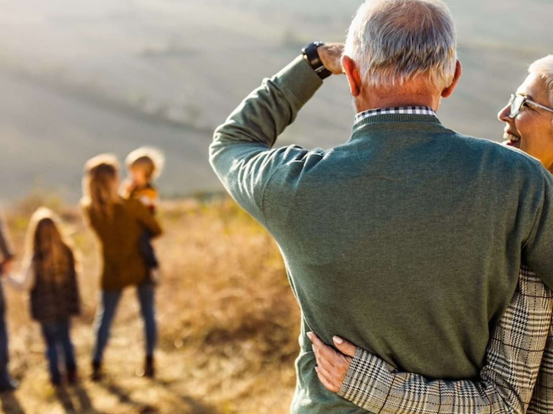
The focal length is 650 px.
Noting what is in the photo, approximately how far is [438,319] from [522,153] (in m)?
0.35

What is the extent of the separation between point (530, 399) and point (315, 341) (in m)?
0.48

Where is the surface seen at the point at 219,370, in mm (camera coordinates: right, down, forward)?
(-388, 1116, 4466)

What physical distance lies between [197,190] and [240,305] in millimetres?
6029

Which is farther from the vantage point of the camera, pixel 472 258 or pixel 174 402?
pixel 174 402

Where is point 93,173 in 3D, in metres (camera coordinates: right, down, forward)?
(-1.14, -0.21, 4.06)

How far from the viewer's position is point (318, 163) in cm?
126

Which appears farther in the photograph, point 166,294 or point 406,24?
point 166,294

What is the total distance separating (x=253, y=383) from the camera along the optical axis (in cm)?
411

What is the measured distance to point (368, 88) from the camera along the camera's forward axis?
4.25 ft

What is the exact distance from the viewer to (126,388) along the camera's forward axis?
4.29 metres

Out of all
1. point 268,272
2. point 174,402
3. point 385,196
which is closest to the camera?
point 385,196

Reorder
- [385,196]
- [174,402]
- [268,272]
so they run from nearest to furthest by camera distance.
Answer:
[385,196] < [174,402] < [268,272]

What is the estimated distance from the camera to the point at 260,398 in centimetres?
392

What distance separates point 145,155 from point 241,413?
1737mm

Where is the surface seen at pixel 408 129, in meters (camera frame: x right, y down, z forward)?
(0.25, -0.15, 1.24)

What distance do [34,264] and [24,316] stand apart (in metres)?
1.96

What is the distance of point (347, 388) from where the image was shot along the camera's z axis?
1.34 meters

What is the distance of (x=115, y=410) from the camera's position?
155 inches

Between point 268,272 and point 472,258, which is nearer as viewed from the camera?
point 472,258

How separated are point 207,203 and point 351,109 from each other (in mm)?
6811

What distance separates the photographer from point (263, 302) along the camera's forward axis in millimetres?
4675

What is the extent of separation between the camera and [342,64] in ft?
4.32
